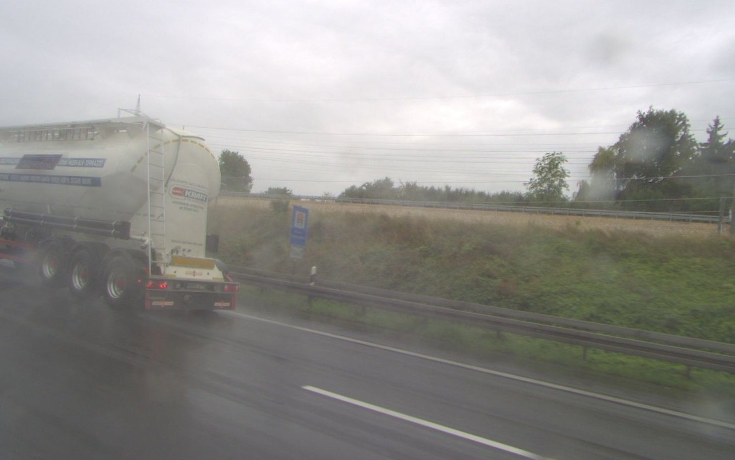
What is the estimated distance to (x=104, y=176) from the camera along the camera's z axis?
33.9 ft

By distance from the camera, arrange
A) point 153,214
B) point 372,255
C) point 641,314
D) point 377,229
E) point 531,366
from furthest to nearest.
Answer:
point 377,229
point 372,255
point 641,314
point 531,366
point 153,214

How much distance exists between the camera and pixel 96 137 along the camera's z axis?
10630 mm

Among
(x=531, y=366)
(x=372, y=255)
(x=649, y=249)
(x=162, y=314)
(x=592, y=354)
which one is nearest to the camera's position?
(x=162, y=314)

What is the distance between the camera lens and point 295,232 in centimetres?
1637

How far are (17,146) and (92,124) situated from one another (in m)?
3.47

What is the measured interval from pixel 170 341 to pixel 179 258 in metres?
1.49

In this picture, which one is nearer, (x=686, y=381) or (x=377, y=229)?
(x=686, y=381)

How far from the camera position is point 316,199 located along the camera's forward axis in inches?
655

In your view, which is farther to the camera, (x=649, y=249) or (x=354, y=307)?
(x=649, y=249)

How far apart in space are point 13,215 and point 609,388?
49.2 feet

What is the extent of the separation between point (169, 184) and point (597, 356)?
10.1 m

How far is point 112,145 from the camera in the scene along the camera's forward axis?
10.6 metres

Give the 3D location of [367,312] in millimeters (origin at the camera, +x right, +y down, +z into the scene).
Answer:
(16, 2626, 16141)

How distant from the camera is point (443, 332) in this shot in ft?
40.2

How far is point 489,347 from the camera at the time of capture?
446 inches

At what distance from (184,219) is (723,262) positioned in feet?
51.2

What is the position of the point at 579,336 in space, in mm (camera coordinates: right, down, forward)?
(4704, 2273, 10742)

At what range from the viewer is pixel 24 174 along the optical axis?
40.2 ft

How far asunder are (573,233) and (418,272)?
6603mm

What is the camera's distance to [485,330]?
1415 centimetres

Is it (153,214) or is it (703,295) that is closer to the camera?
(153,214)

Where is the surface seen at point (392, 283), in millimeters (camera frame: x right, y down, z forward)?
(870, 1817, 17229)
